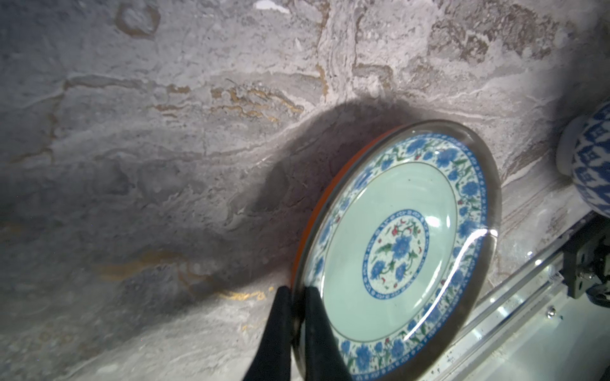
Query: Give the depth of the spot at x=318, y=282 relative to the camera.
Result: 11.3 cm.
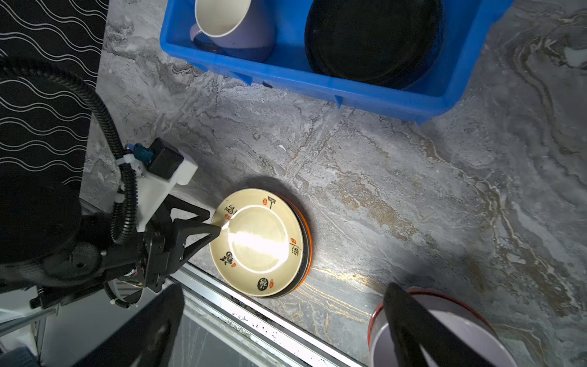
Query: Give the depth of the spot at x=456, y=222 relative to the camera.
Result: 24.4 cm.
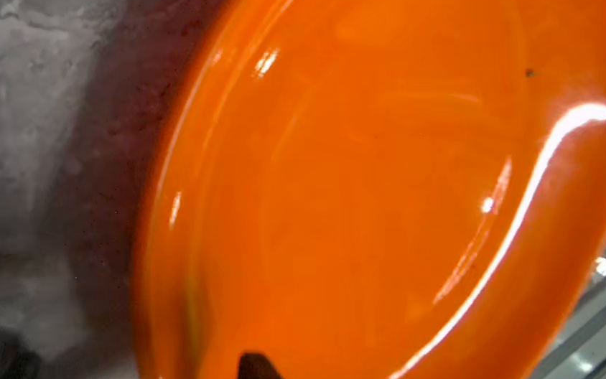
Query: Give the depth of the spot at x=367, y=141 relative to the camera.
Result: 12.1 cm.
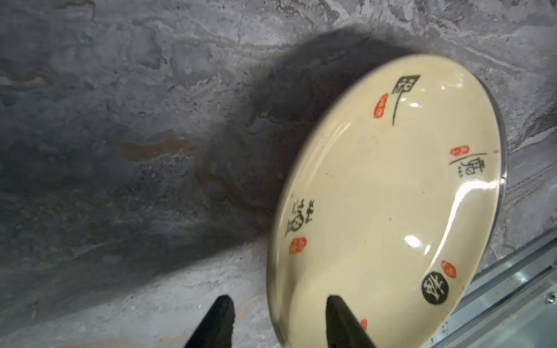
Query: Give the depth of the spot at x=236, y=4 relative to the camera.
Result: 10.0 cm.
